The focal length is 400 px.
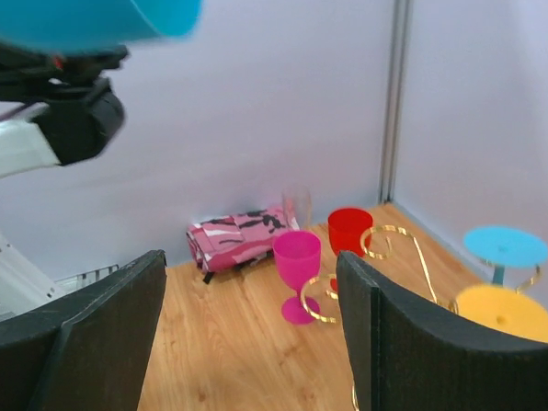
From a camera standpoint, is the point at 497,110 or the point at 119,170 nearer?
the point at 497,110

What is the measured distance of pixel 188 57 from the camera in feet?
2.486

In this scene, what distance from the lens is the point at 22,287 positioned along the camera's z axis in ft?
1.709

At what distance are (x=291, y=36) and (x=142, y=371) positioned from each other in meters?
0.797

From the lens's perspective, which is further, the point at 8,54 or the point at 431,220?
the point at 431,220

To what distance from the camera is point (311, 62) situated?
850 mm

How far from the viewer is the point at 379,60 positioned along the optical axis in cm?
90.3

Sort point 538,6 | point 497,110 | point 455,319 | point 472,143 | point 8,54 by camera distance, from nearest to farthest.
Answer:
point 455,319 < point 8,54 < point 538,6 < point 497,110 < point 472,143

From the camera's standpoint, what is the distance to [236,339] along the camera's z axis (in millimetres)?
725

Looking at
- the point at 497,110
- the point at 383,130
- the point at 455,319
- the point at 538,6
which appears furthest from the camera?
the point at 383,130

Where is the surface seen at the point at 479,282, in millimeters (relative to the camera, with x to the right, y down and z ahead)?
(415, 156, 802)

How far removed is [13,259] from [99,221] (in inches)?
13.44

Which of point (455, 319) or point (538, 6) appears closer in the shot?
point (455, 319)

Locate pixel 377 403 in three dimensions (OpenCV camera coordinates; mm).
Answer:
(25, 47, 94)

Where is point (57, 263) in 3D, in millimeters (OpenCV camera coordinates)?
(-484, 130, 869)

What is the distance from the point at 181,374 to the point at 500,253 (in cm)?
53.2

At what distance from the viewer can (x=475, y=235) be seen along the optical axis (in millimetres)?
421

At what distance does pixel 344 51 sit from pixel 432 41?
0.588 feet

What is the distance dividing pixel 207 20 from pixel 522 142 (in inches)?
23.68

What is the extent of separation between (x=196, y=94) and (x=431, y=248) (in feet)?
2.016

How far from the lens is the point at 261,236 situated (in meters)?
0.884

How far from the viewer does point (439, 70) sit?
81.7 cm

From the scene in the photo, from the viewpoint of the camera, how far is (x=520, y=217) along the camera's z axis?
723 millimetres
